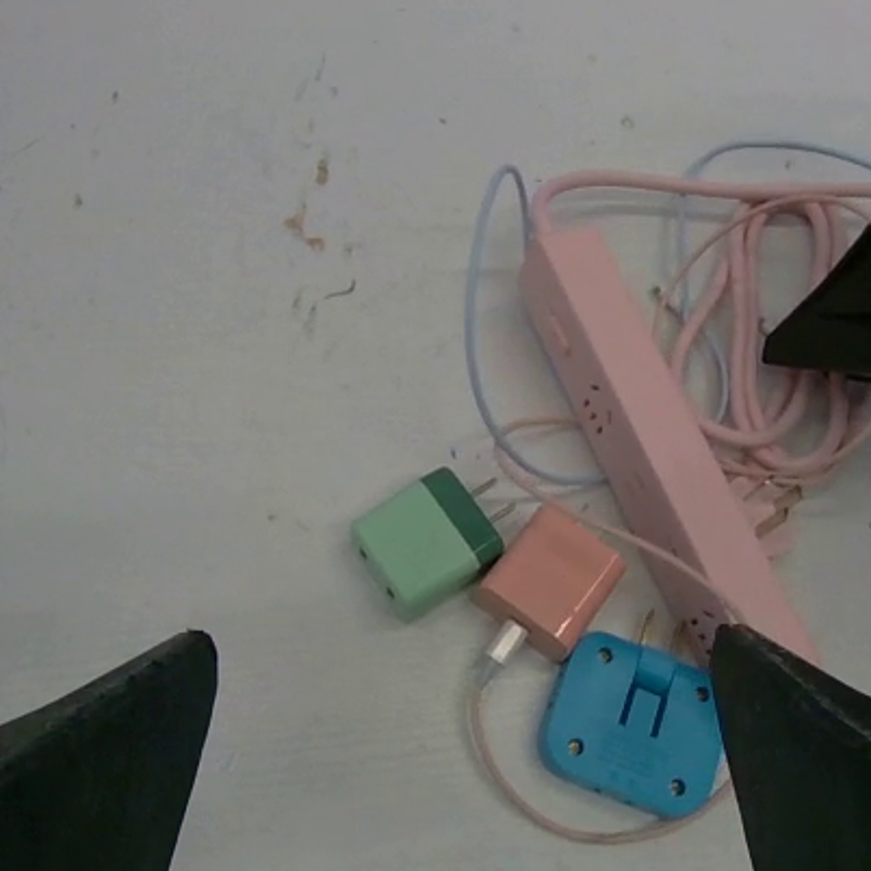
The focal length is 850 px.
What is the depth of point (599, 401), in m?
0.335
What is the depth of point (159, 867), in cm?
12.2
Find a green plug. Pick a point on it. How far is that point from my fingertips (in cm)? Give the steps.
Where the fingertips would meet: at (465, 640), depth ≈ 14.8 cm
Green plug: at (423, 551), depth ≈ 30.8 cm
Forward = object depth - fingertip depth = 30.8 - 14.8 = 16.0 cm
Right of the fingertips ≈ -2.4 cm
Down from the fingertips ≈ -0.6 cm
Straight-line distance = √(forward² + right² + down²) = √(16.0² + (-2.4)² + (-0.6)²) = 16.2 cm
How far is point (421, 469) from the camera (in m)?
0.347
